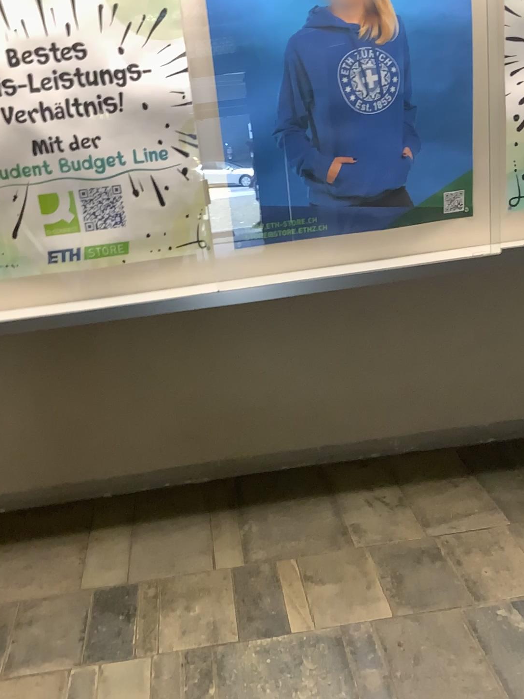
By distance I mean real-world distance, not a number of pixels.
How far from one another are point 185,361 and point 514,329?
1.23 meters

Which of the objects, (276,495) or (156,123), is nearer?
(156,123)

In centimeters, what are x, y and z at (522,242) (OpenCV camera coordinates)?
(91, -37, 271)

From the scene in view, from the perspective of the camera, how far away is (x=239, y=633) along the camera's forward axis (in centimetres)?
217

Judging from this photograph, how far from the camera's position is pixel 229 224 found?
2.62m

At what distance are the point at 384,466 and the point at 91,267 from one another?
4.29 ft

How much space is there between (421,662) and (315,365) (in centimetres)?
116

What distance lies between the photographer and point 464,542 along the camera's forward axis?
7.99 ft

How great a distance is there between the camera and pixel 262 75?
247cm

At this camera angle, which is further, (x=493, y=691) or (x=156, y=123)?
(x=156, y=123)

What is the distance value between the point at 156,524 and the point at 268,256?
101 centimetres

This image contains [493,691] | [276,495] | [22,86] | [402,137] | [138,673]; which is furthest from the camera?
[276,495]

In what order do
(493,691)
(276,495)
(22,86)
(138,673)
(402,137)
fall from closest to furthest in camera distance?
(493,691)
(138,673)
(22,86)
(402,137)
(276,495)

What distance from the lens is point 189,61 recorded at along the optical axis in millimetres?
2435

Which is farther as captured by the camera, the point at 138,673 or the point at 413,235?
the point at 413,235

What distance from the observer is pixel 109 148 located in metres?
2.49

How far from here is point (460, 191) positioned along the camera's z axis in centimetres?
268

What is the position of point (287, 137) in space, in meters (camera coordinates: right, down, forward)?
(0.08, -0.70, 2.54)

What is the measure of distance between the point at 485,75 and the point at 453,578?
1603 mm

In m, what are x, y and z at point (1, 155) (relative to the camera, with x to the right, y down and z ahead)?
(-0.84, -0.62, 2.45)

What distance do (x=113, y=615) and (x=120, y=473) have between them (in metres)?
0.72

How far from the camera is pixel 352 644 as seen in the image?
208 cm

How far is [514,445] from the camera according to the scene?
299 cm
